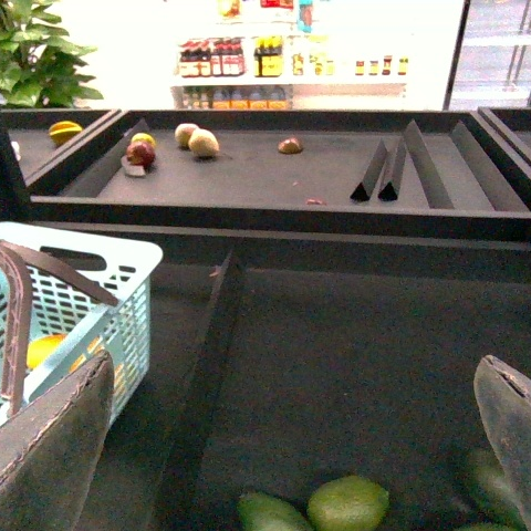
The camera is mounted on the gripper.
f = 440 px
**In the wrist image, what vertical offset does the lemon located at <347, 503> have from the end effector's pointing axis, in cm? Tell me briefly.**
Offset is 33.8 cm down.

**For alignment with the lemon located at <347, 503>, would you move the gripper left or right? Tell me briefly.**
Right.

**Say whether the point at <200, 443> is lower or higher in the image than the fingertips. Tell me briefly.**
The point at <200, 443> is lower in the image.

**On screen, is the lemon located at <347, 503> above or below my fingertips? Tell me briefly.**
In the camera image, the lemon located at <347, 503> is below the fingertips.

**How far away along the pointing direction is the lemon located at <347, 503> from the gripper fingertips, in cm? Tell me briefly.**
That'd be 17.8 cm.

